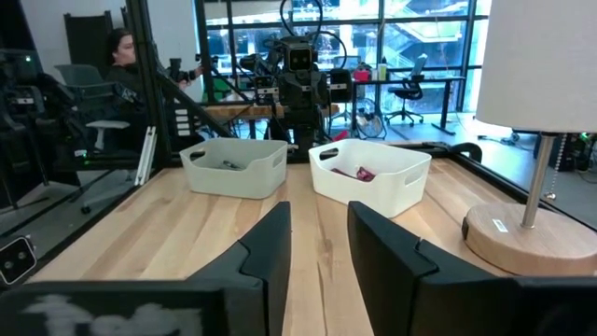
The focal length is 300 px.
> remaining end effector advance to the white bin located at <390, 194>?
31.7 cm
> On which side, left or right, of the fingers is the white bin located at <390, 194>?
Right
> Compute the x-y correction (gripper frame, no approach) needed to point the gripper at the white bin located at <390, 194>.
Right 12.9 cm / down 14.5 cm
